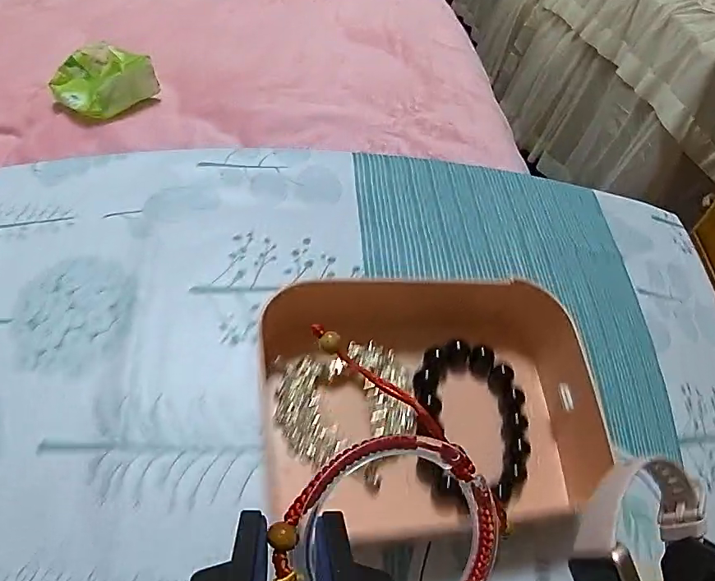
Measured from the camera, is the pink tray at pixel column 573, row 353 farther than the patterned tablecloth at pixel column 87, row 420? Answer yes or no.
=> Yes
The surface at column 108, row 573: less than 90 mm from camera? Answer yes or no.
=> No
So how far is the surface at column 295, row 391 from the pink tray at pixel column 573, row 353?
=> 159 mm
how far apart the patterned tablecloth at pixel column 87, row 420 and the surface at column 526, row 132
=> 1528 mm
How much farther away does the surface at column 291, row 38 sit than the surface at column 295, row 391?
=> 496 mm
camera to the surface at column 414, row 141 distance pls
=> 634 mm
